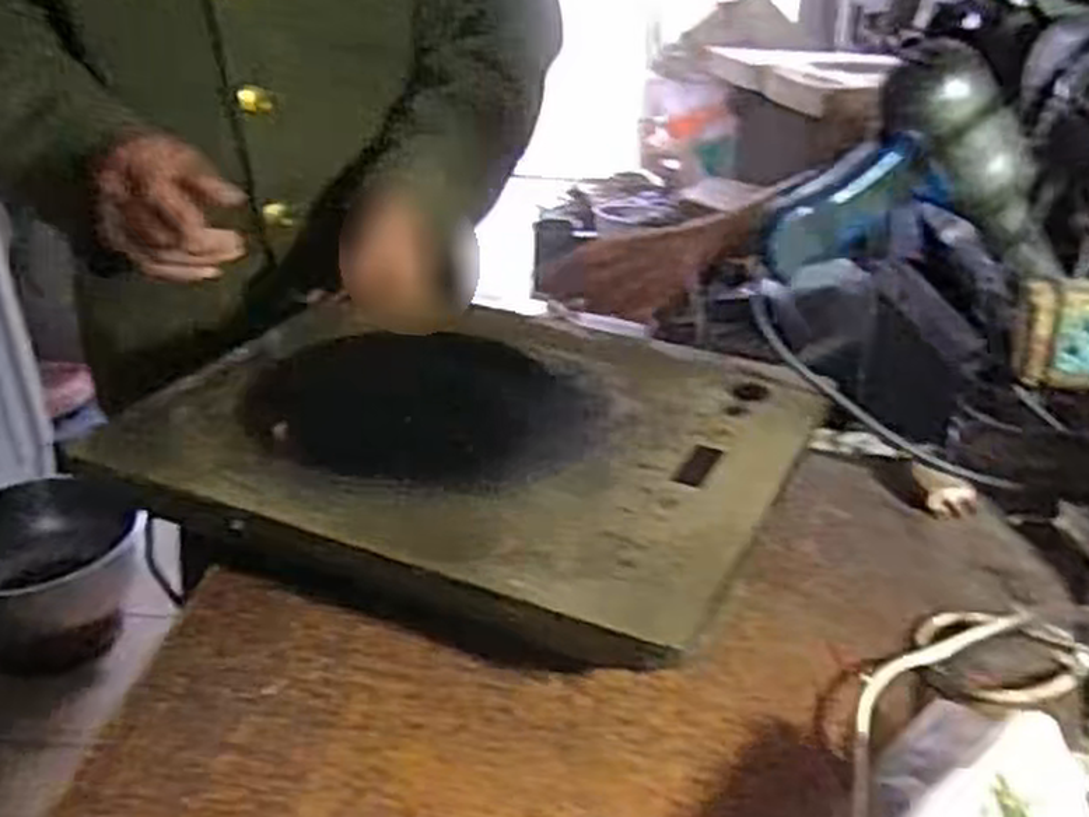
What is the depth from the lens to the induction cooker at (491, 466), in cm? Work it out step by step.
Edge pixels: (69, 446), (691, 650)
True span parallel to the image plane ≈ 36.2 cm
Span in pixels = sqrt((691 - 69)^2 + (650 - 446)^2) = 655 px
Focal length ≈ 1070 px
Distance = focal length * true span / span in pixels = 1070 * 36.2 / 655 = 59.1 cm
